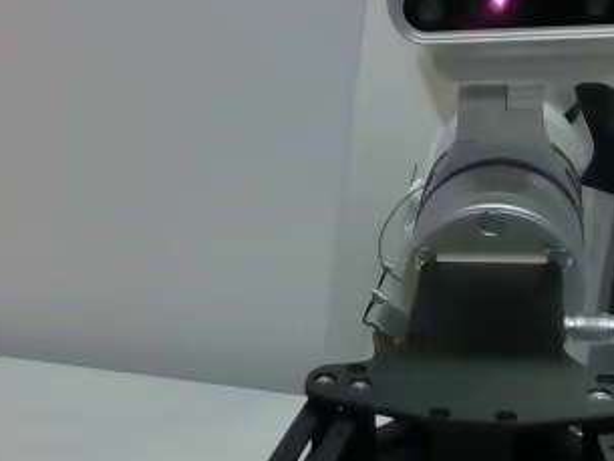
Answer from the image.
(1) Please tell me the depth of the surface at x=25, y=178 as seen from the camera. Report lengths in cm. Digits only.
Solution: 81.7
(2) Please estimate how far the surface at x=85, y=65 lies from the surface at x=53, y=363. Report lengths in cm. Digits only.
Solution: 19.8
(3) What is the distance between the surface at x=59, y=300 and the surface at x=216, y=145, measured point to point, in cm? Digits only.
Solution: 15.2
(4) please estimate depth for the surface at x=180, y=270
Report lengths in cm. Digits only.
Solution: 82.6
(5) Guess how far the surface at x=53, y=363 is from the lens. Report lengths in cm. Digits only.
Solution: 80.4
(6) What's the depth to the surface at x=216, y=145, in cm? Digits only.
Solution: 81.4
